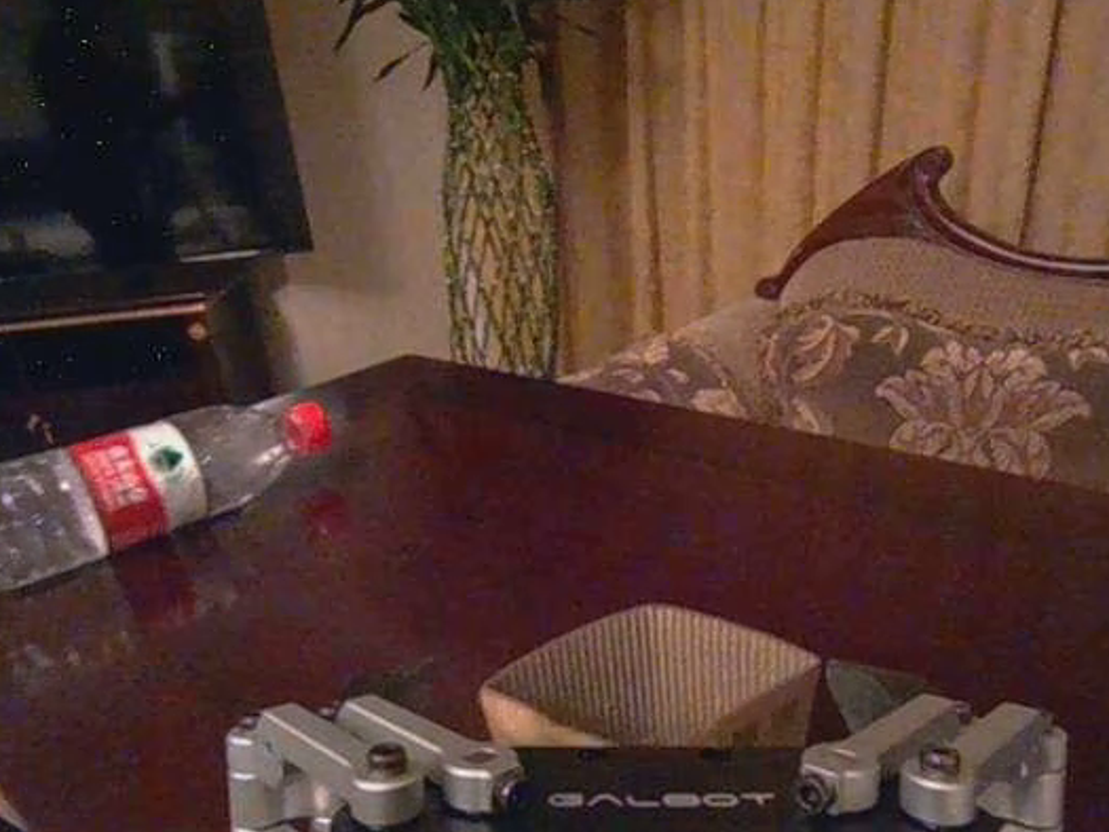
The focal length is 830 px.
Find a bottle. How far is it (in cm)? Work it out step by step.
Pixel: (26, 520)
Opposite edges: (120, 431), (150, 537)
Size in the image = sqrt((150 - 120)**2 + (537 - 431)**2) = 110 px
True size ~ 6.0 cm
Distance = focal length * true size / size in the image = 830 * 6.0 / 110 = 45.3 cm
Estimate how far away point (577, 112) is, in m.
2.551
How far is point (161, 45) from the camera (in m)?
1.978
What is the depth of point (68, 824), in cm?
28.7
